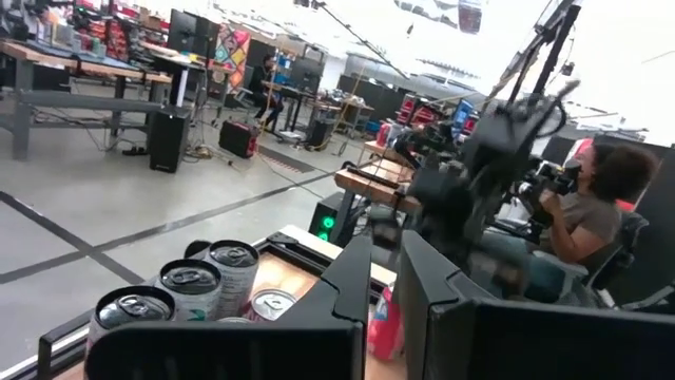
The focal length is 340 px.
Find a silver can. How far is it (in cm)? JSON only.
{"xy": [188, 280], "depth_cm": 30.5}
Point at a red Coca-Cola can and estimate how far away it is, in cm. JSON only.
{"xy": [385, 326], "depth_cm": 56.0}
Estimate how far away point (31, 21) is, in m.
2.721
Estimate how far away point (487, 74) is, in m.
4.611
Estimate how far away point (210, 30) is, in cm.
390.2
